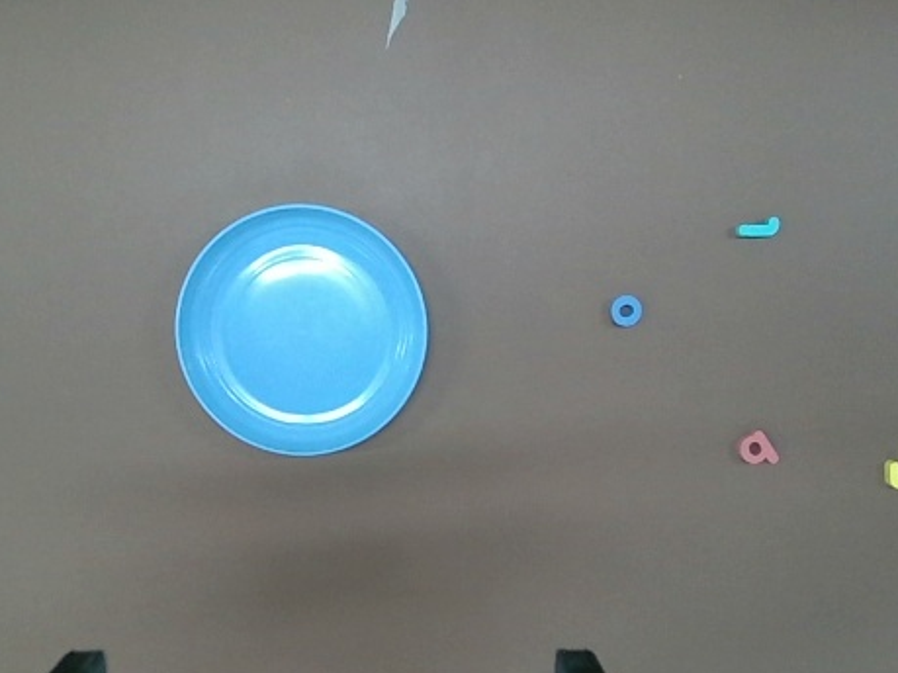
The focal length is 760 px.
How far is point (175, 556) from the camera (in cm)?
64.3
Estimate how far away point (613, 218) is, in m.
0.609
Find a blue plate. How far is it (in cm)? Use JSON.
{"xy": [300, 312], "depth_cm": 61.2}
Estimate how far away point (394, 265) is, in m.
0.595
